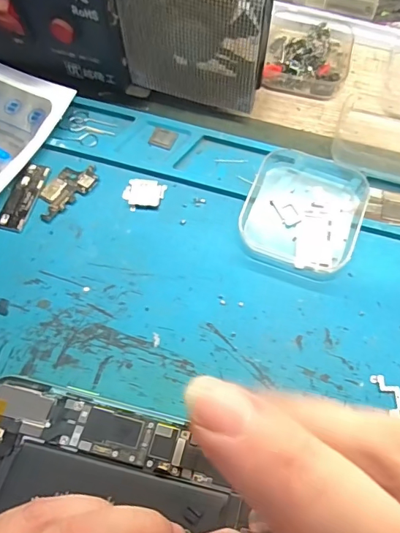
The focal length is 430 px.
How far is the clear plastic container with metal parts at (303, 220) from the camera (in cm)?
24.5
